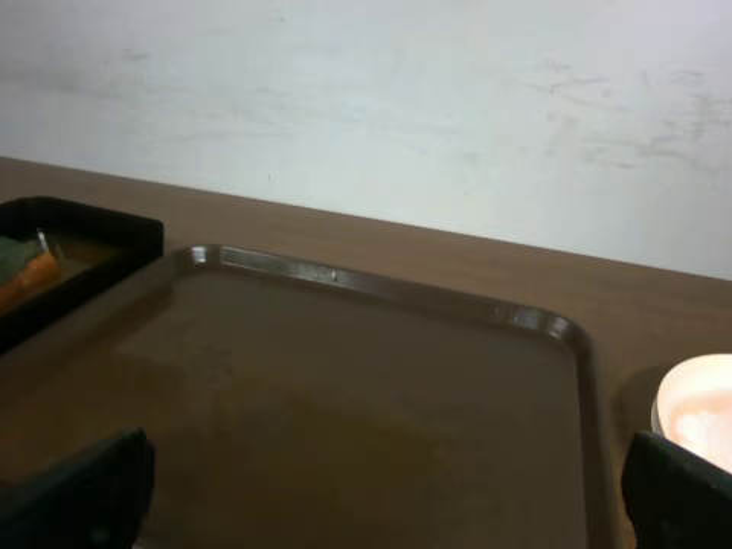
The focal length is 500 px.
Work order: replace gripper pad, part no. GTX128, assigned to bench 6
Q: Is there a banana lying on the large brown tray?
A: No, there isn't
Q: Which is the more faraway one, pixel (636, 276) or the tray at (360, 397)?
A: My answer is pixel (636, 276).
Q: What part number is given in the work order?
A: The part number is GTX128.
Q: depth of the pale wall at (391, 107)
Use metres.
A: Close to 0.594 m.
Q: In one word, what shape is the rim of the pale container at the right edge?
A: Round
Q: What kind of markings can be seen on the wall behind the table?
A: Dark scuffs and smudges
